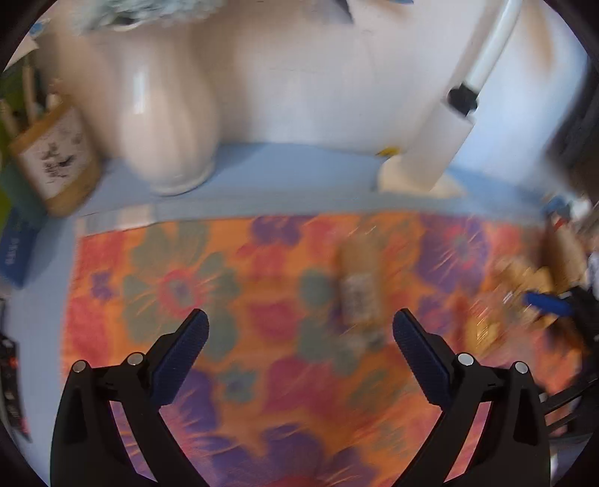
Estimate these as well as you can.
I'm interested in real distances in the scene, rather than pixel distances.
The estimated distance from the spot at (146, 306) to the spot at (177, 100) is 5.7 in.
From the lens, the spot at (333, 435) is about 4.4 in away.
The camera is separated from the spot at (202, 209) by 6.7 in.
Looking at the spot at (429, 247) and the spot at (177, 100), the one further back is the spot at (429, 247).
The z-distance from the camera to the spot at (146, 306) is 5.1 in.
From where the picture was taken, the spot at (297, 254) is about 6.6 in away.
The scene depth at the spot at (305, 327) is 5.7 in.
